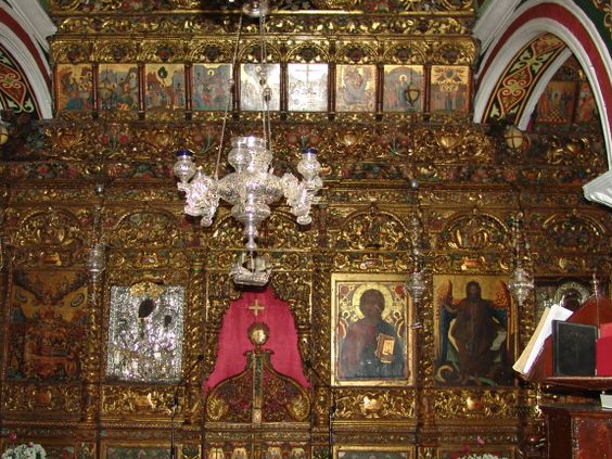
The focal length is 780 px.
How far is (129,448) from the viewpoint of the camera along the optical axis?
7.91m

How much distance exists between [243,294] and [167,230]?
1062 mm

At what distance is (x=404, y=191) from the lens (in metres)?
8.38

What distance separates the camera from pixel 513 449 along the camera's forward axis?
315 inches

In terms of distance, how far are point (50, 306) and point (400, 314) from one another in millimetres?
3686

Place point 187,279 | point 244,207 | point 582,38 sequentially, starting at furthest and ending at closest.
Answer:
point 187,279, point 582,38, point 244,207

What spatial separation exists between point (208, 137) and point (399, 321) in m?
2.85

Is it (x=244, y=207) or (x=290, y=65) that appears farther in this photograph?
(x=290, y=65)

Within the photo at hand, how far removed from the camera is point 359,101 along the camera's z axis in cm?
867

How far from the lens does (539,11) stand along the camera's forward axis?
7839 mm

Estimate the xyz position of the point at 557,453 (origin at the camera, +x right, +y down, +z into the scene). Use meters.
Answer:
(1.49, 1.33, 4.67)

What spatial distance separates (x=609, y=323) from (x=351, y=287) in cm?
363

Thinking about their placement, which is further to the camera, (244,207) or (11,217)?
(11,217)

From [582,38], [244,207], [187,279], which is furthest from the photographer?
[187,279]

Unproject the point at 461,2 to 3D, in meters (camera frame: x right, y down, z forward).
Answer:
(1.65, -2.40, 8.46)

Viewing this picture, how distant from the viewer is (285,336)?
8476 mm

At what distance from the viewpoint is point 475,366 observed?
8149 millimetres

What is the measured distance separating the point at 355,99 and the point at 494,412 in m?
3.63

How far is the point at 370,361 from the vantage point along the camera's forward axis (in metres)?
8.10

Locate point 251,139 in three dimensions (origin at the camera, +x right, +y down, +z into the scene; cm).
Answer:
(-35, -58, 506)

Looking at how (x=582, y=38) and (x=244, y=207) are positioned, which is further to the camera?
(x=582, y=38)

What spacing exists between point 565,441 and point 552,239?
4.20 meters

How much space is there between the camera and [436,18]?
8.51 meters
